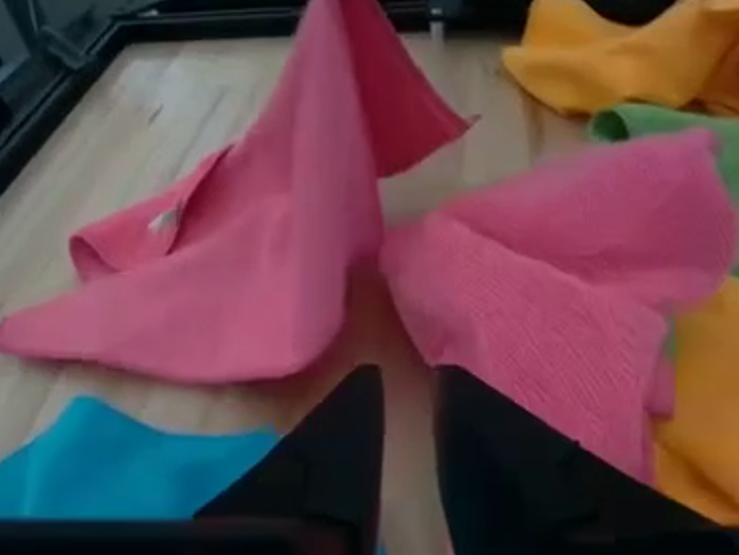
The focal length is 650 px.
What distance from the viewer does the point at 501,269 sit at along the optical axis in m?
0.257

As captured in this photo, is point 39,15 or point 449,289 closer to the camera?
point 449,289

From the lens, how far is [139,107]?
55.2 centimetres

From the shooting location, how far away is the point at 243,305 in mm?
349

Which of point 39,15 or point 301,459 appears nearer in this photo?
point 301,459

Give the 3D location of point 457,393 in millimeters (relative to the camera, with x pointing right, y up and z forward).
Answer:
(13, -17, 93)

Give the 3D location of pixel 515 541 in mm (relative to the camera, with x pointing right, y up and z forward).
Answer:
(16, -29, 70)

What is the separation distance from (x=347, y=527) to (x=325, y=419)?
24 millimetres

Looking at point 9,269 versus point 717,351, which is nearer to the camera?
point 717,351

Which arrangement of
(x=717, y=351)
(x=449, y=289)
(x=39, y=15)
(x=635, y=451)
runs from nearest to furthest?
(x=635, y=451)
(x=449, y=289)
(x=717, y=351)
(x=39, y=15)

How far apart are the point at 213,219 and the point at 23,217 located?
0.164 metres

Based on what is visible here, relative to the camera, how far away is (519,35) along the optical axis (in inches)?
22.24

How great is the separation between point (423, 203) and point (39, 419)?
25.5cm

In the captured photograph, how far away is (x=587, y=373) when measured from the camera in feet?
0.733

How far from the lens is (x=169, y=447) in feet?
0.975

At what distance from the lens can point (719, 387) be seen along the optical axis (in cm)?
28.0

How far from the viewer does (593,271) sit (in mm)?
264

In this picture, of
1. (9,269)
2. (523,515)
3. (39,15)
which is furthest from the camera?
(39,15)

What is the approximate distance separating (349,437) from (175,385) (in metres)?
0.279

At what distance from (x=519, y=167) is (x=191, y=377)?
9.93 inches

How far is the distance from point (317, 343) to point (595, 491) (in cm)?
24.0

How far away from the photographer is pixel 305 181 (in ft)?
0.946

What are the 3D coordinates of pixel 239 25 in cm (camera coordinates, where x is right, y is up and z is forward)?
(-12.5, 24.1, 62.0)
